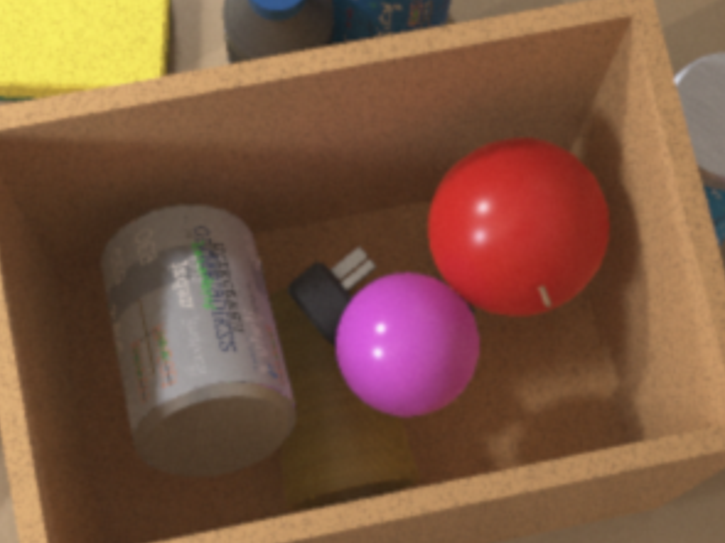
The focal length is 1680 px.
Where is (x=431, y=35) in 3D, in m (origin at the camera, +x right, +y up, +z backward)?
(0.029, 0.099, -0.714)

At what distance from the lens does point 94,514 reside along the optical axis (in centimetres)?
85.5

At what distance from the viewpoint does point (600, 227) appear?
0.763 meters

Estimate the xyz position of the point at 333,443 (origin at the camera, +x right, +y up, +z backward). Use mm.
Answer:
(-14, -84, -819)

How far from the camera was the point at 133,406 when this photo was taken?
748 millimetres

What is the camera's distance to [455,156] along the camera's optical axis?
0.856 meters

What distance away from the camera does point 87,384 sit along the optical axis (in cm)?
89.0

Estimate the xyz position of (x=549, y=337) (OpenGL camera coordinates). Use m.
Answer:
(0.101, -0.036, -0.904)

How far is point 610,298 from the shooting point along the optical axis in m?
0.860

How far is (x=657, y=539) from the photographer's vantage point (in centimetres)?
88.1

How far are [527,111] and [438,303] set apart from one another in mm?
113

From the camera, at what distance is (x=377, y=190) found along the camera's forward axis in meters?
0.884

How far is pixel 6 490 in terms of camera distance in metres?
0.877
